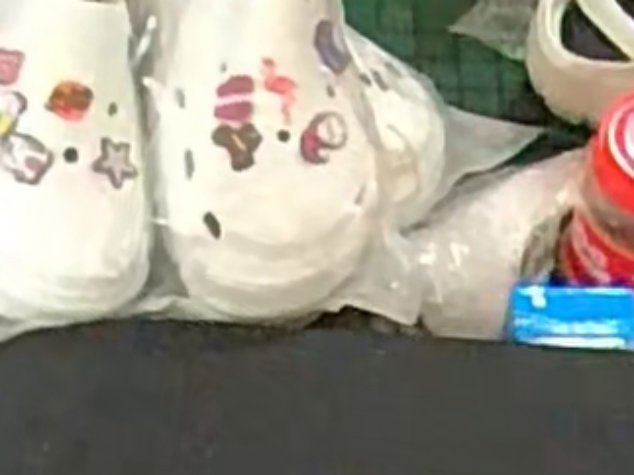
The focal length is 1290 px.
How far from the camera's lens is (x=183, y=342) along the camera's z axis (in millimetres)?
662

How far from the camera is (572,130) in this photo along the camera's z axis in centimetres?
85.6

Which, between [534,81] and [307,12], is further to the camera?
[534,81]

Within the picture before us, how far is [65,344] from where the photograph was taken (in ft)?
2.151

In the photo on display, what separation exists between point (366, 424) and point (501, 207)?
193mm

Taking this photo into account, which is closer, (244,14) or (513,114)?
(244,14)

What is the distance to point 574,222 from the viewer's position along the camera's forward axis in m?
0.760

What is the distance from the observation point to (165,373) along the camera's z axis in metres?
0.655

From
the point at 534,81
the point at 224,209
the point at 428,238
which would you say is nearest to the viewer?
the point at 224,209

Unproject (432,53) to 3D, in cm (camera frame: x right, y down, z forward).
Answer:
(8.3, -13.1, 91.2)

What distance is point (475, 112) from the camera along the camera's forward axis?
86.8cm

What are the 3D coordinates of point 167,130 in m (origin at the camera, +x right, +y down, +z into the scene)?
(-0.075, -0.054, 0.648)

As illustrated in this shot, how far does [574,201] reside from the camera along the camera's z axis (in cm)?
75.4

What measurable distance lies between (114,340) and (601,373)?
0.246m

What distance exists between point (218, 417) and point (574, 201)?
251mm

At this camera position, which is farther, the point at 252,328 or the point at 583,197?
the point at 583,197

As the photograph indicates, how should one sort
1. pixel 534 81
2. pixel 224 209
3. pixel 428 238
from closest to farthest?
pixel 224 209
pixel 428 238
pixel 534 81

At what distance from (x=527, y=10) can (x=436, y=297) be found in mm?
272

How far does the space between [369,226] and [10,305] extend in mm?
185

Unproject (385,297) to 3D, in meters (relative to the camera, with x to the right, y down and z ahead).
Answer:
(0.036, 0.031, 0.681)

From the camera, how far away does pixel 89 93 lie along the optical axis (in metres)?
0.636

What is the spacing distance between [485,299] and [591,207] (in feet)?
0.305

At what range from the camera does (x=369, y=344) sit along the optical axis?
66.8 centimetres
